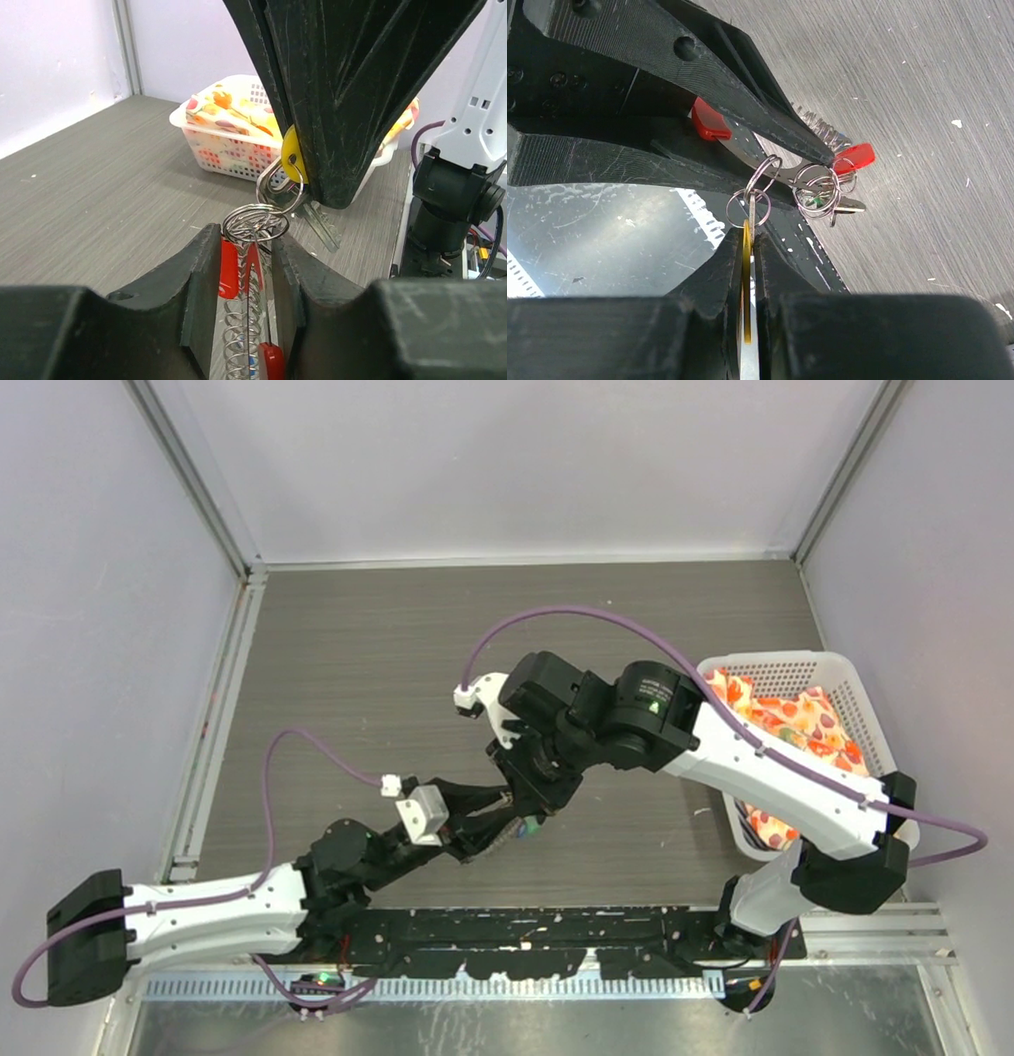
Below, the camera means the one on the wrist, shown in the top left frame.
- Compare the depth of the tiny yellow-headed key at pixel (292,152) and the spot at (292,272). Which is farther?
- The tiny yellow-headed key at pixel (292,152) is the farther one.
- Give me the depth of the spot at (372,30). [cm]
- Roughly 9.5 cm.
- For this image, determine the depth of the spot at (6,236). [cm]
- It's roughly 47.3 cm from the lens.
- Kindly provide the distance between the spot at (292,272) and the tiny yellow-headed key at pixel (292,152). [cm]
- Looks like 3.9 cm.
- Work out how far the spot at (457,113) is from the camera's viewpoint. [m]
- The camera is 0.348 m from the spot at (457,113).
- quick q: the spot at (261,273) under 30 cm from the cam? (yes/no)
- yes
